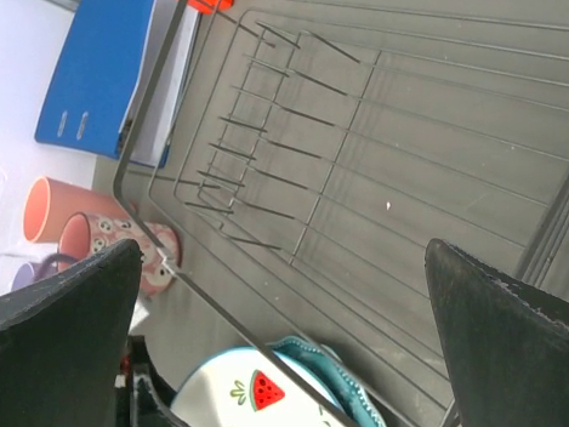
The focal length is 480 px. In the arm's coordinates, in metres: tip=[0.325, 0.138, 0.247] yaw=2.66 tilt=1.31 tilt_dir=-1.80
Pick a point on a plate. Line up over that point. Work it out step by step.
Plate: at (237, 399)
Going straight down, the gripper lands at: (527, 302)
Gap right in the picture ≈ -0.244 m
Gap up in the picture ≈ -0.071 m
Picture right, in the arm's axes = (cos(yaw), sin(yaw)) = (cos(2.66), sin(2.66)) = (-0.886, 0.463)
Picture up, in the arm's axes = (-sin(yaw), cos(yaw)) = (-0.463, -0.886)
Move = gap right × picture right + gap up × picture up = -0.244 × (-0.886, 0.463) + (-0.071) × (-0.463, -0.886) = (0.249, -0.050) m
New position = tip + move = (0.325, 0.138) + (0.249, -0.050) = (0.574, 0.088) m
Distance to move = √(0.249² + (-0.050)²) = 0.254 m
Lined up to begin with (within 0.02 m)? 0.254 ≥ 0.02, so no
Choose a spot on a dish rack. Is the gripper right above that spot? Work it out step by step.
Dish rack: at (371, 113)
Going straight down, the gripper lands at: (527, 302)
Gap right in the picture ≈ -0.105 m
Gap up in the picture ≈ 0.172 m
Picture right, in the arm's axes = (cos(yaw), sin(yaw)) = (cos(2.66), sin(2.66)) = (-0.886, 0.463)
Picture up, in the arm's axes = (-sin(yaw), cos(yaw)) = (-0.463, -0.886)
Move = gap right × picture right + gap up × picture up = -0.105 × (-0.886, 0.463) + 0.172 × (-0.463, -0.886) = (0.013, -0.201) m
New position = tip + move = (0.325, 0.138) + (0.013, -0.201) = (0.338, -0.063) m
Distance to move = √(0.013² + (-0.201)²) = 0.201 m
Lined up (within 0.02 m)? 0.201 ≥ 0.02, so no
